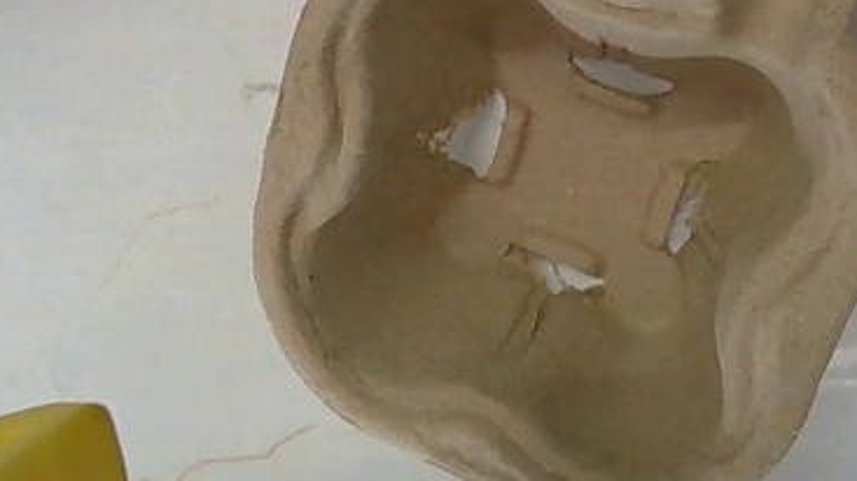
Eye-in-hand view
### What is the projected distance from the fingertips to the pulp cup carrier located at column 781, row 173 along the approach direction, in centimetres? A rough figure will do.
Approximately 7 cm.

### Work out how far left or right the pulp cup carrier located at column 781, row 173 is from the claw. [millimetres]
I'd say 40 mm to the right.

